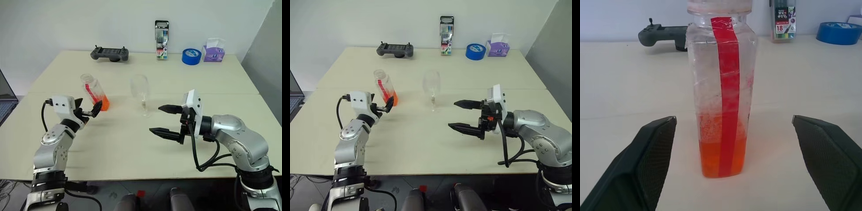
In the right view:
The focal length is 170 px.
How far into the scene is pixel column 823, row 154, counting from the camera (centimetres)? Number only.
Answer: 7.3
What's the spatial distance between the marker pack @ column 782, row 20 and the orange-red drink @ column 722, row 159 (centimetres)? Number only.
Answer: 52.1
Camera-to-marker pack @ column 782, row 20 range (centimetres)? Number only.
Answer: 52.8
Which is farther from the spot the photo was taken from, the orange-red drink @ column 722, row 159 or pixel column 650, row 178?
Answer: orange-red drink @ column 722, row 159
Quick one: how much further out is pixel column 719, row 118 than pixel column 626, row 155 (centimetres)? Number only.
Answer: 7.0
How much distance separates the camera from pixel column 719, row 191 (centimetres)? Number only.
Answer: 15.3
Which is the more distant of pixel column 673, row 134 and pixel column 734, row 181?
Answer: pixel column 734, row 181
